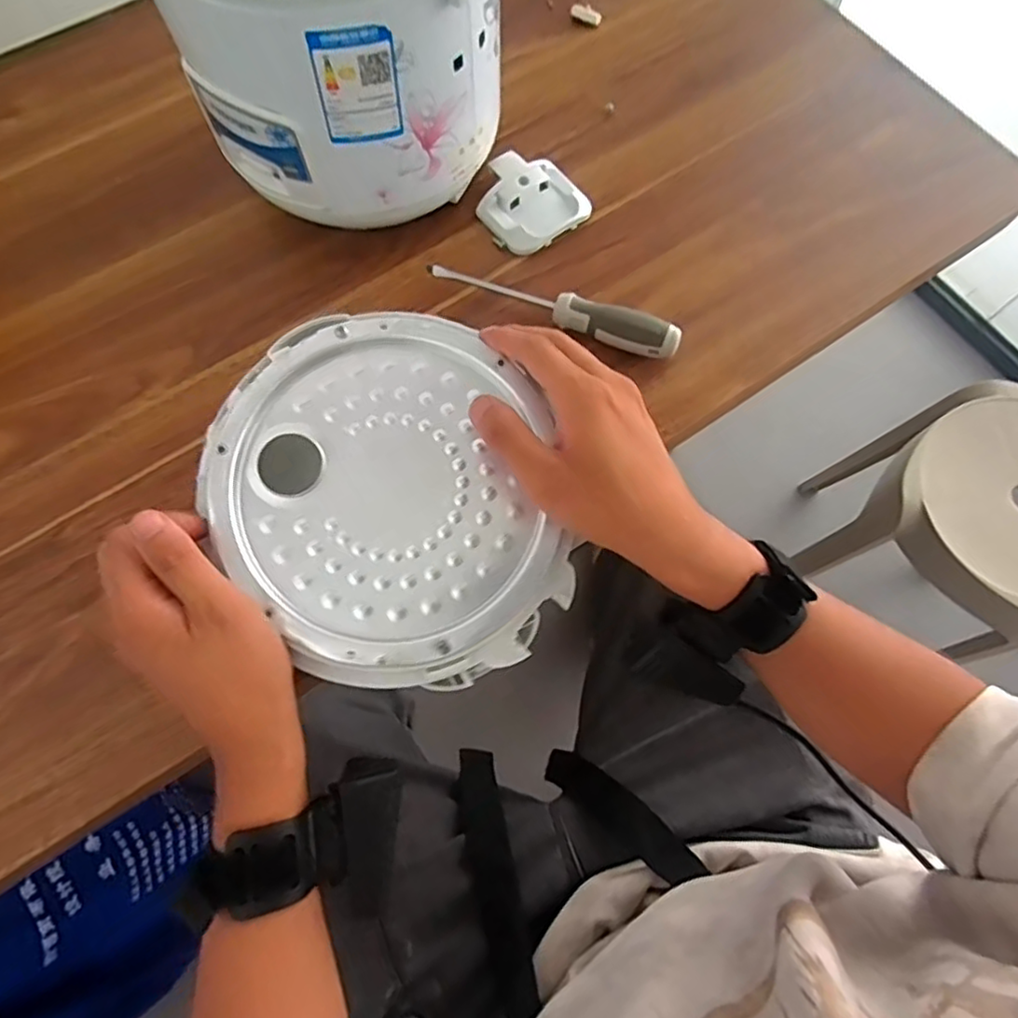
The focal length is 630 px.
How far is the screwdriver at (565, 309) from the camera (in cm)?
44.4
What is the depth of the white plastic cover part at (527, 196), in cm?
48.1
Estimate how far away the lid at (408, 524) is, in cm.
33.9
